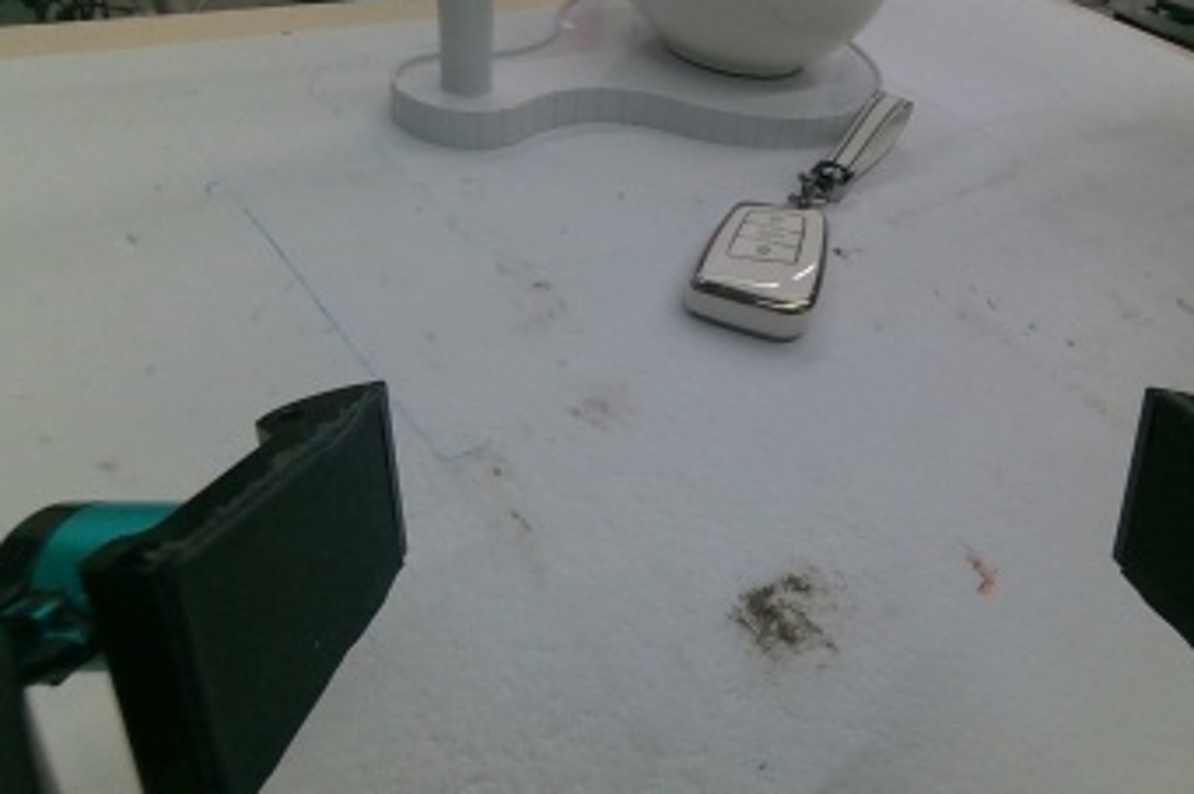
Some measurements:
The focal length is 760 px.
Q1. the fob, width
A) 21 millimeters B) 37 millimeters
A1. B)

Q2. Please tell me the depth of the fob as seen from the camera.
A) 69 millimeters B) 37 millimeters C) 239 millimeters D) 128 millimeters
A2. C)

